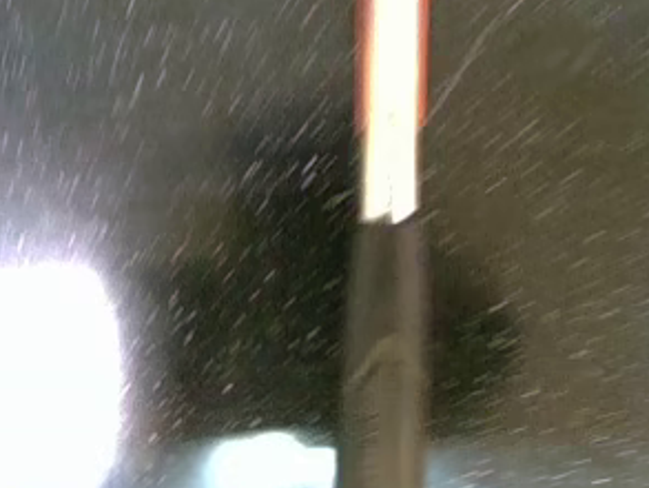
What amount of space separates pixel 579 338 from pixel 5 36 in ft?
0.385

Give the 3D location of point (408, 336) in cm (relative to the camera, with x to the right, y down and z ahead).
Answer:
(1.5, 1.7, 12.9)

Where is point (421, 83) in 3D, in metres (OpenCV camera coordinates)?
(0.018, -0.029, 0.132)

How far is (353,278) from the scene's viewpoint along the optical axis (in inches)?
5.19

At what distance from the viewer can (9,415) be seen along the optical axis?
135 millimetres

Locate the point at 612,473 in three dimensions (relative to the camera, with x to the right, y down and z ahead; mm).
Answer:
(58, 46, 140)

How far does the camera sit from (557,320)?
0.450ft

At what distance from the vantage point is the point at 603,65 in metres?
0.134

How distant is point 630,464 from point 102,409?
0.340ft

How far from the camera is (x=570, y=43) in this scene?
0.133m

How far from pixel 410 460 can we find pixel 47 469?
0.222 feet

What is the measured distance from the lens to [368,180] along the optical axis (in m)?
0.132

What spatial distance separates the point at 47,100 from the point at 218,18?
0.108 ft

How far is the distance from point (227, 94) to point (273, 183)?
0.018 metres

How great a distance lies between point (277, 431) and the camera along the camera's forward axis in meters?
0.137

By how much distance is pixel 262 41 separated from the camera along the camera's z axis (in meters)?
0.131

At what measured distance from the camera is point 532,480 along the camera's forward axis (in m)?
0.140

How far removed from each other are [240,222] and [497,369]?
56 millimetres
